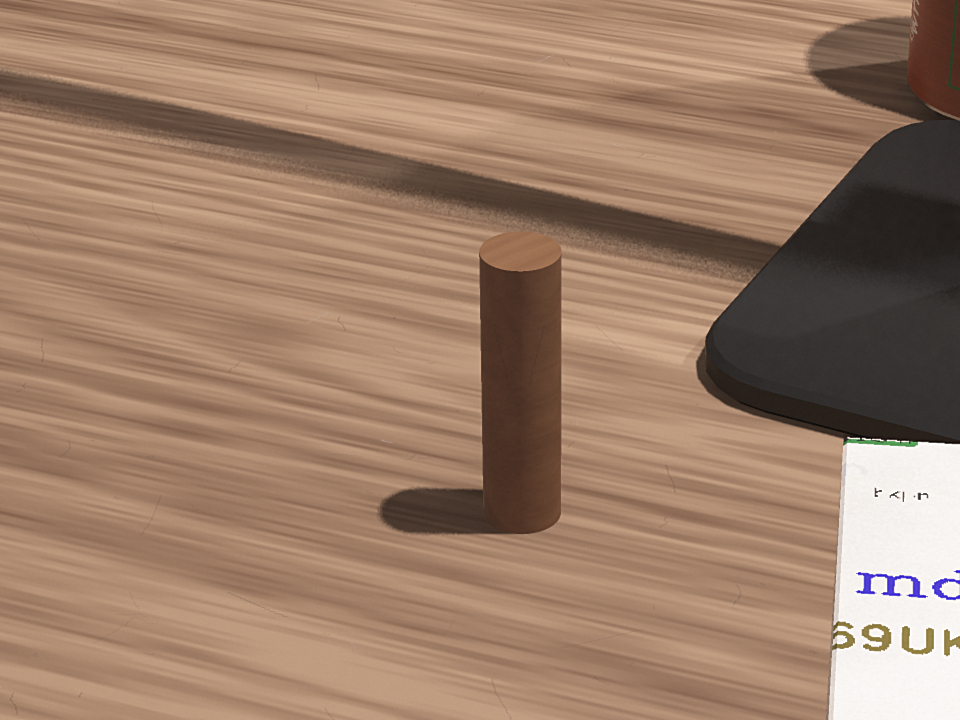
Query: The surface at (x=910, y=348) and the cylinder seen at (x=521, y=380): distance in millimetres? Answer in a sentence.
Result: The vector from the surface at (x=910, y=348) to the cylinder seen at (x=521, y=380) has a length of 128 mm.
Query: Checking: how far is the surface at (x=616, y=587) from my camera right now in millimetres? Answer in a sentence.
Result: The surface at (x=616, y=587) has a depth from the camera of 658 mm.
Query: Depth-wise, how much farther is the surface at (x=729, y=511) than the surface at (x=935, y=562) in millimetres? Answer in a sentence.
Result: In this image, the surface at (x=729, y=511) is behind the surface at (x=935, y=562) by roughly 176 mm.
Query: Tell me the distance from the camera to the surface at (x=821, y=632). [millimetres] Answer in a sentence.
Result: The camera sees the surface at (x=821, y=632) at a depth of 641 mm.
